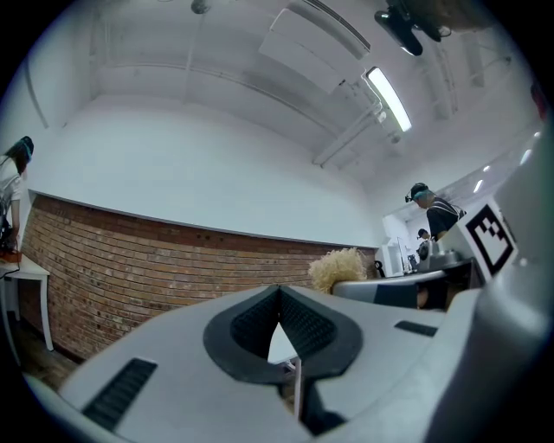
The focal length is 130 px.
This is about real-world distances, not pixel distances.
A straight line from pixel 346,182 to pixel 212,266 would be 2.85 m long.
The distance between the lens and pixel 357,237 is 2.04 m.
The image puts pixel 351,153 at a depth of 2.33 m.
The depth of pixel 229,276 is 1.05 m.
